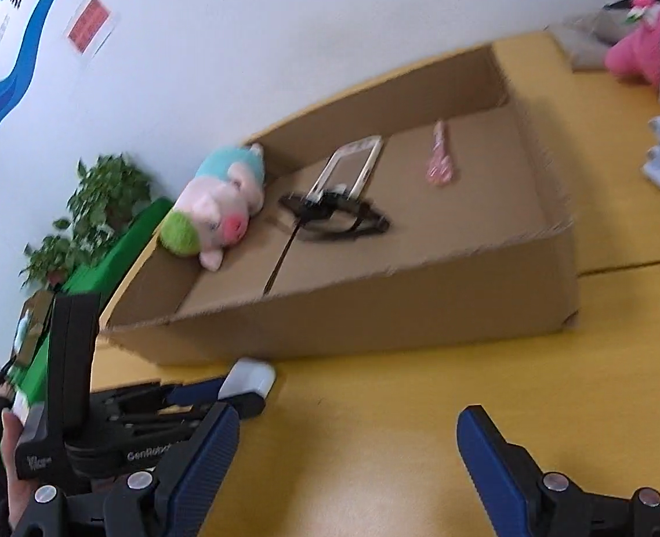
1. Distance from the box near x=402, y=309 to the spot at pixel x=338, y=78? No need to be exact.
The distance separating the spot at pixel x=338, y=78 and the box near x=402, y=309 is roughly 89 cm.
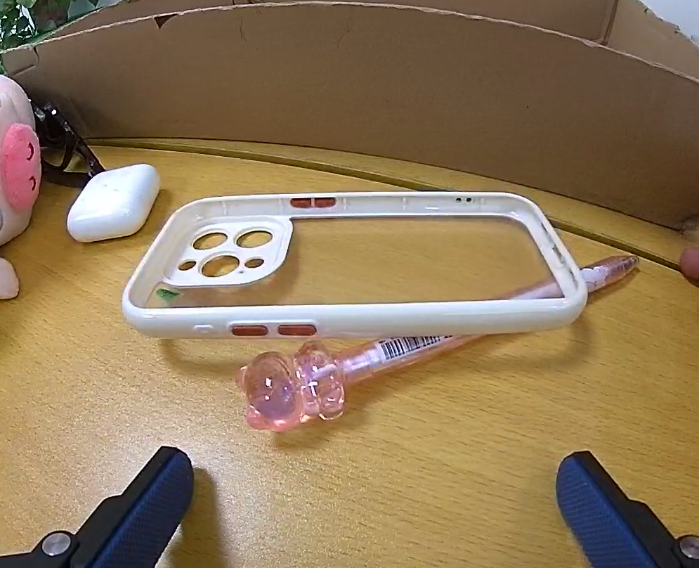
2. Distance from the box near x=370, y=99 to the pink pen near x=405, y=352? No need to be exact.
The distance separating the pink pen near x=405, y=352 and the box near x=370, y=99 is roughly 12 cm.
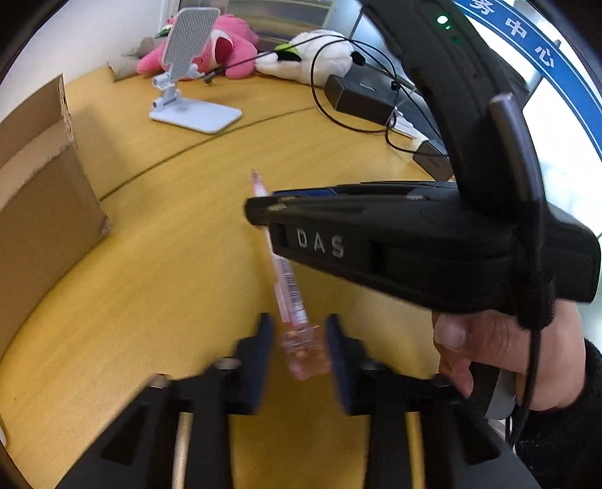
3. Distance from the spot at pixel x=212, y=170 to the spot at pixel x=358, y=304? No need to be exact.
The distance separating the spot at pixel x=358, y=304 and the spot at pixel x=212, y=170 is roughly 16 cm.
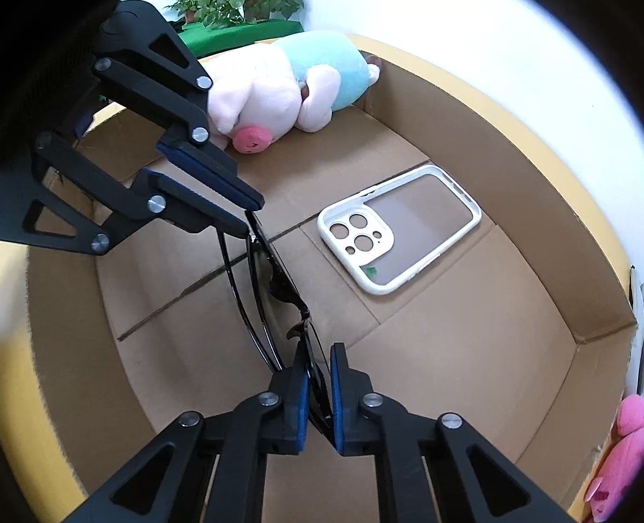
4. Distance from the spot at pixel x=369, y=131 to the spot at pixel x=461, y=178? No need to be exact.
The distance separating the spot at pixel x=461, y=178 and the spot at pixel x=369, y=131 is roughly 11 cm.
